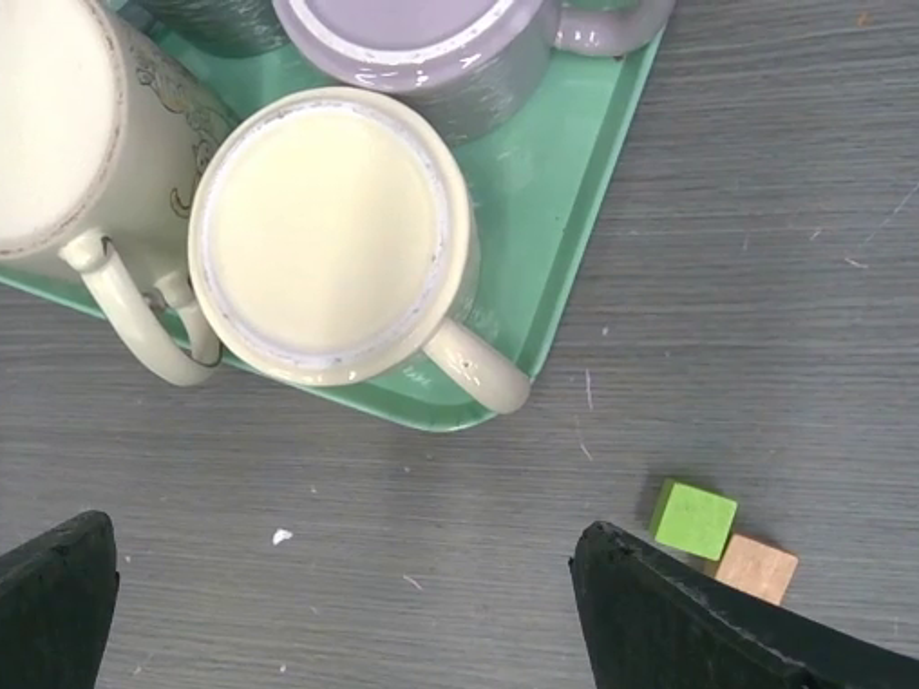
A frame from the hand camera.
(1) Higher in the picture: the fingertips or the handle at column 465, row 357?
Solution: the handle at column 465, row 357
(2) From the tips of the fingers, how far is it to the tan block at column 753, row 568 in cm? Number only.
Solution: 21.1
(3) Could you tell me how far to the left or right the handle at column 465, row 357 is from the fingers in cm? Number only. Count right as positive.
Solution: 4.0
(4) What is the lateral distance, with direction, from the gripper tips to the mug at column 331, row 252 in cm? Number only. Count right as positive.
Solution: -0.5
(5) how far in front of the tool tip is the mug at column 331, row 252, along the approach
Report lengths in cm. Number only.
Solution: 13.8
